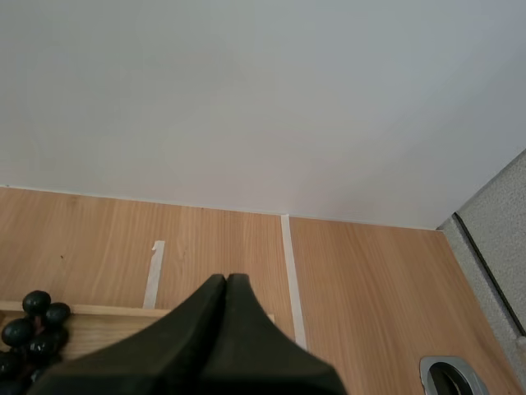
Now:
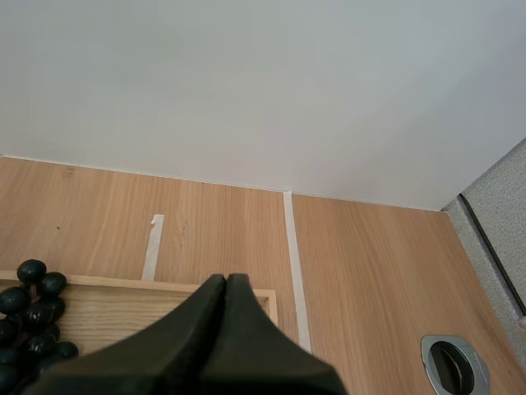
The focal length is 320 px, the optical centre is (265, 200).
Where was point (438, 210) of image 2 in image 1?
[434, 229]
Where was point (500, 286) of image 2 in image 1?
[496, 305]
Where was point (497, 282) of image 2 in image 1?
[494, 301]
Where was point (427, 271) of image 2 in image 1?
[424, 291]
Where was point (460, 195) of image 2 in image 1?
[455, 214]
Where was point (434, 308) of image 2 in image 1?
[432, 328]
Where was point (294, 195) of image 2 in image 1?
[292, 218]
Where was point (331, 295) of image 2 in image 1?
[329, 317]
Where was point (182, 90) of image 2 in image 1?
[181, 124]
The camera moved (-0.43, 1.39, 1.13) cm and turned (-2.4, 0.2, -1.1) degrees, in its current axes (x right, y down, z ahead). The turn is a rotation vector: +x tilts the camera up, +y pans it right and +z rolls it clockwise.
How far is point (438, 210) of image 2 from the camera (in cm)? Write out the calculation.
Match in image 1: (434, 229)
Lens distortion: small
Without the rotation = (434, 229) rotated by (2.4, -0.2, 1.1) degrees = (432, 219)
Parallax in y = 219 − 210 = 9 px, too small to triangulate
Depth by eye ≈ 50.5 cm
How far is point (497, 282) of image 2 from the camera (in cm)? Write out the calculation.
Match in image 1: (494, 301)
Lens distortion: small
Without the rotation = (494, 301) rotated by (2.4, -0.2, 1.1) degrees = (488, 290)
Parallax in x = 488 − 497 = -9 px, too small to triangulate
Depth by eye ≈ 41.6 cm
